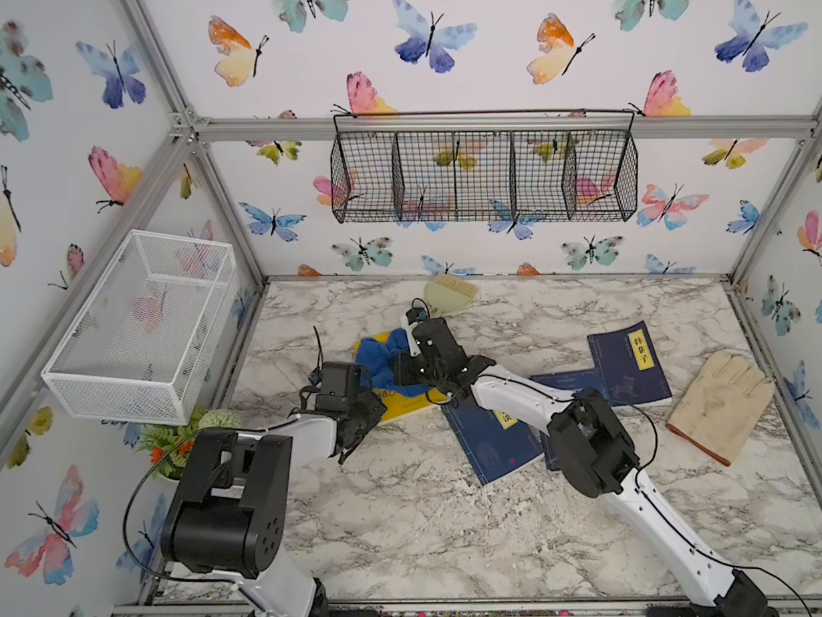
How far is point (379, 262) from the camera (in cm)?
124.1
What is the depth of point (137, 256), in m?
0.778
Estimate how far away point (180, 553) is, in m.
0.464
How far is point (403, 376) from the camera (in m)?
0.950
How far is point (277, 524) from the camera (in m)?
0.499
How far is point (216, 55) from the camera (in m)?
0.865
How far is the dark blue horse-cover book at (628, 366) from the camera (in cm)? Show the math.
Endpoints: (599, 375), (656, 356)
Physical size ≈ 12.6 cm
Size in the image = √((656 − 599)² + (375 − 356)²) = 60 px
Focal length ≈ 500 px
Depth = focal length × physical size / size in the image = 500 × 12.6 / 60 = 105.0 cm
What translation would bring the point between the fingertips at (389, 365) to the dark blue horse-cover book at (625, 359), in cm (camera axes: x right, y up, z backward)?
49.7, 1.1, -2.3
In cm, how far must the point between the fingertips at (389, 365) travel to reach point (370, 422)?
18.5
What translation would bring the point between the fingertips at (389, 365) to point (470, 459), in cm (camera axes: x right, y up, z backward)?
16.9, -16.4, 11.6
